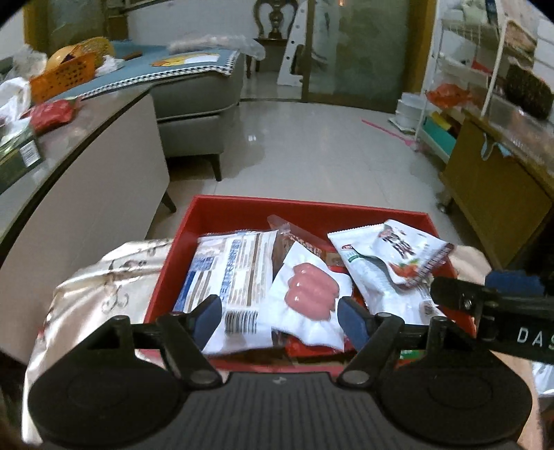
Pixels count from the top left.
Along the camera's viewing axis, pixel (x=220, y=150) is 75.9 centimetres out.
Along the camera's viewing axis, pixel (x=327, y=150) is 105.3 centimetres out.
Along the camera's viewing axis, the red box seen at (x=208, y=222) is 29.5 centimetres out.
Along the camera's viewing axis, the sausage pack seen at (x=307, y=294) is 19.1 centimetres out.
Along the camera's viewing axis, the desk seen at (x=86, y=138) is 28.4 centimetres out.
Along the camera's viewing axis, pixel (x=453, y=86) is 74.9 centimetres out.
